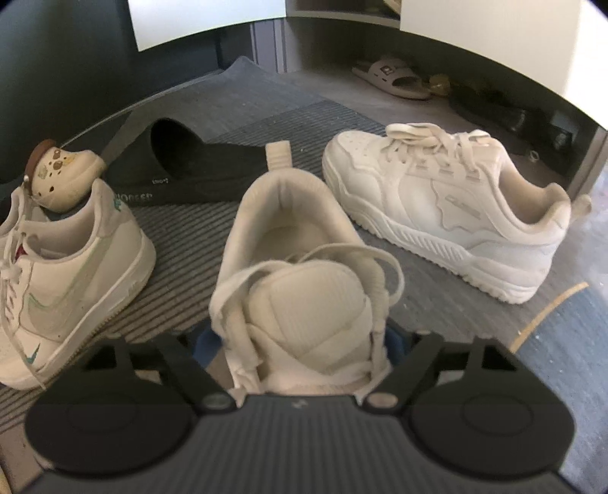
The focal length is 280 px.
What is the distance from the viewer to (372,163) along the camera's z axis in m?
0.263

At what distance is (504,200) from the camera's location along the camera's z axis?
0.175 m

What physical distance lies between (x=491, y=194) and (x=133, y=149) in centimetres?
39.8

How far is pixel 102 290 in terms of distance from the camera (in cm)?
20.0

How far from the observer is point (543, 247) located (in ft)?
0.555

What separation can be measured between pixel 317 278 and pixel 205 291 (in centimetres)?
16.9

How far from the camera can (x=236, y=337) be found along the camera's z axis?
0.354 feet

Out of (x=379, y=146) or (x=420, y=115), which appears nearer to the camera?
(x=379, y=146)

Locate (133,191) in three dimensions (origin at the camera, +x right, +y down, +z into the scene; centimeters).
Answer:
(-21.9, -8.0, 31.1)

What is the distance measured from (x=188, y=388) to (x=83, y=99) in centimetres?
84.2

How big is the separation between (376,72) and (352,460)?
0.732 metres

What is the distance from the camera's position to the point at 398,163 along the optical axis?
0.244m

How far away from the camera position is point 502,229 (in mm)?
181

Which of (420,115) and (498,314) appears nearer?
(498,314)

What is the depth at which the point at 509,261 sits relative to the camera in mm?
194

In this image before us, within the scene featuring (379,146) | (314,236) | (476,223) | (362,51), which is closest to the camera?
(314,236)

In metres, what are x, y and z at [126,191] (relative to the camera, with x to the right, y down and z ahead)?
(-0.232, -0.081, 0.313)

